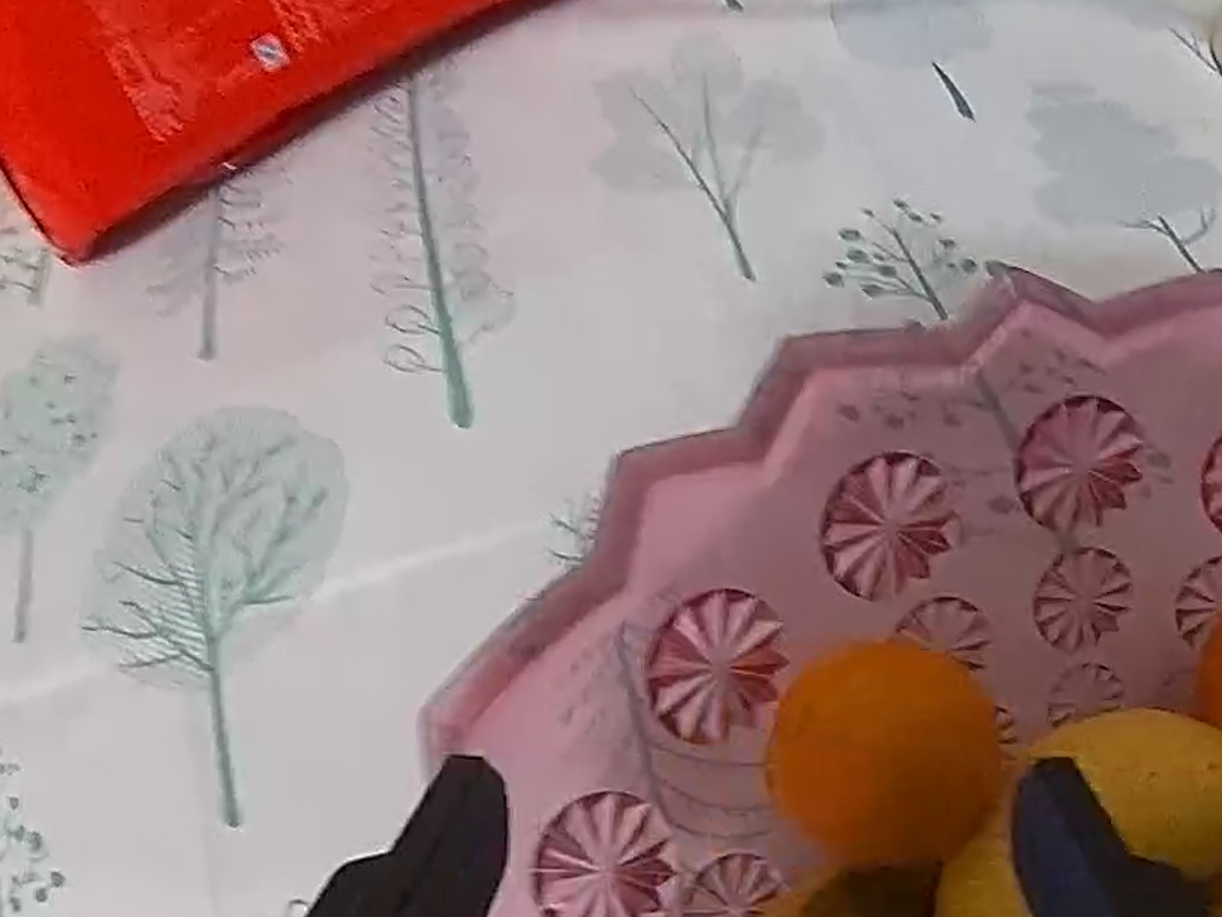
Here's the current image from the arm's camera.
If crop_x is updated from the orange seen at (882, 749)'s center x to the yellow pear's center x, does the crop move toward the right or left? right
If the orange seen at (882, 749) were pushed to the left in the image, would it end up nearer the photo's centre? yes
